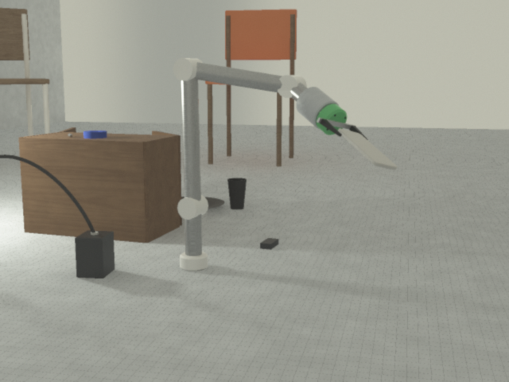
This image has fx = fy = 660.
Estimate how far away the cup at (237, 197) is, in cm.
239.2
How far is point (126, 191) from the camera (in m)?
1.886
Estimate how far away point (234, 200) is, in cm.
236.2
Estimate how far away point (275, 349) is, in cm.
115.5
